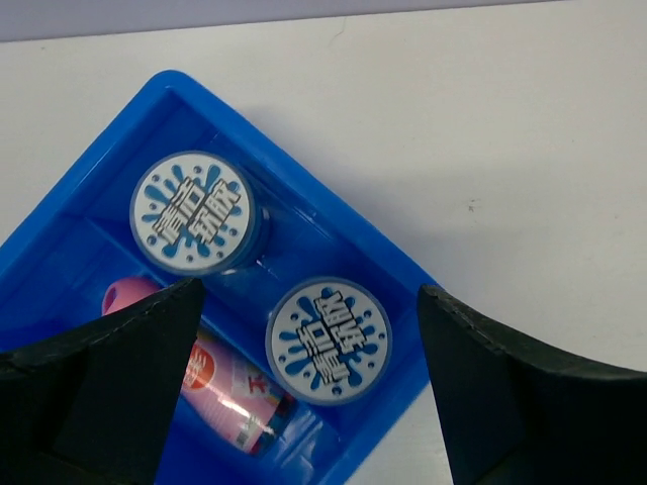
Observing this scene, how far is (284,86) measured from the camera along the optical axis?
278 millimetres

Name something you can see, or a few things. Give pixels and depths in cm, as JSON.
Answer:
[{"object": "pink-capped bottle", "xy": [233, 389], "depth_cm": 22.1}]

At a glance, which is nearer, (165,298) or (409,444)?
(165,298)

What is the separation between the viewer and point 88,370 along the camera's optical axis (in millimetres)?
80

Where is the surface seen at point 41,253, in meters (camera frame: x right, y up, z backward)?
(-0.142, -0.003, -0.199)

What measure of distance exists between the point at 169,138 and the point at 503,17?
0.247 metres

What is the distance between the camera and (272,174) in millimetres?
192

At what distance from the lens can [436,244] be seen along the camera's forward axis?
0.274m

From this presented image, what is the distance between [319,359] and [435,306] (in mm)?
88

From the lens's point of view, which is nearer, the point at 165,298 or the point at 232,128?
the point at 165,298

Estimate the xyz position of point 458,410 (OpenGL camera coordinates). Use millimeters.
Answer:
(35, -43, -103)

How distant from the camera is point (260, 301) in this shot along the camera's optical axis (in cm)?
26.7

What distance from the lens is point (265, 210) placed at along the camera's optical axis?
0.264 m

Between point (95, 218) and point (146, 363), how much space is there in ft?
0.466

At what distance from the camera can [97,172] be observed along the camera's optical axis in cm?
19.3

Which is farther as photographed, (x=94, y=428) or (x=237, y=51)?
(x=237, y=51)

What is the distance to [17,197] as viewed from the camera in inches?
10.68

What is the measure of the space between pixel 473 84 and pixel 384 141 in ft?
0.251
